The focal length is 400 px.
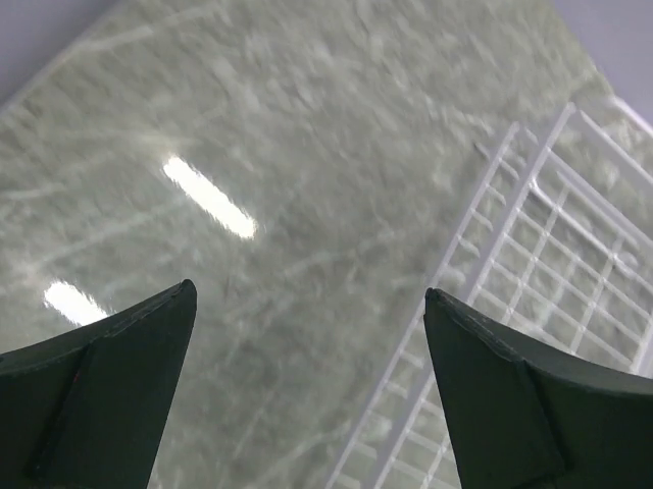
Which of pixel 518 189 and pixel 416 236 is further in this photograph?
pixel 518 189

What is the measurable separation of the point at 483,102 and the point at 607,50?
161mm

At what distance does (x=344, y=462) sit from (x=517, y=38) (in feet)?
1.458

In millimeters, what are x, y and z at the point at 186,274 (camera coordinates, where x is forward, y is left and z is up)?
(310, 108, -21)

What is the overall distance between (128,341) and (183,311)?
37 millimetres

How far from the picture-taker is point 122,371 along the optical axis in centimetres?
9.7

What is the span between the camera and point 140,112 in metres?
0.299

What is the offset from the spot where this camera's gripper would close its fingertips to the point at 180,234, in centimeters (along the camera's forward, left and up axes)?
(16.0, 10.6, 2.7)

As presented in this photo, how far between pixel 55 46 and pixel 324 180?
22.0cm

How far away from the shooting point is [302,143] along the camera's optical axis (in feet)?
1.105

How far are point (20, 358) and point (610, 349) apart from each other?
53.9 cm

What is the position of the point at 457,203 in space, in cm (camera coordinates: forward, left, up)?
(38.3, -12.7, 4.2)

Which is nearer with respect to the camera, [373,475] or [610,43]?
[373,475]

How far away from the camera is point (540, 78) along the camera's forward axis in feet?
1.350

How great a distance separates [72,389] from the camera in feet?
0.257

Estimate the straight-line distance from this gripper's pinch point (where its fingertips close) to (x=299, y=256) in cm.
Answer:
18.9

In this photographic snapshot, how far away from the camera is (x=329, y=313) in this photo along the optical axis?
345mm

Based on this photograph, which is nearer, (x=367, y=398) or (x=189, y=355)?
(x=189, y=355)

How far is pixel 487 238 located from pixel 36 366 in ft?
1.269

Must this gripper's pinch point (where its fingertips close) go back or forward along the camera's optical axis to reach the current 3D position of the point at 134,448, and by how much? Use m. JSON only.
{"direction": "back", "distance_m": 0.046}

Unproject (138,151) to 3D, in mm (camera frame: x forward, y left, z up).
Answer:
(299, 141, 72)

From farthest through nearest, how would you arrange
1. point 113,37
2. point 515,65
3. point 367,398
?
point 515,65 > point 367,398 > point 113,37

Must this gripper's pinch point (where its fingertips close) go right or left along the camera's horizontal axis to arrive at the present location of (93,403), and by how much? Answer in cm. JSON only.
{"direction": "left", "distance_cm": 4.4}

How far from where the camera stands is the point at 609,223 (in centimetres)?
44.3

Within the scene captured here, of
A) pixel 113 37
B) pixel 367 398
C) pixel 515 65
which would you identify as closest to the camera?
pixel 113 37

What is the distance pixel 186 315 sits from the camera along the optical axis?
14.1 cm

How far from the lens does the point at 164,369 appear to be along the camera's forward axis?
0.122m
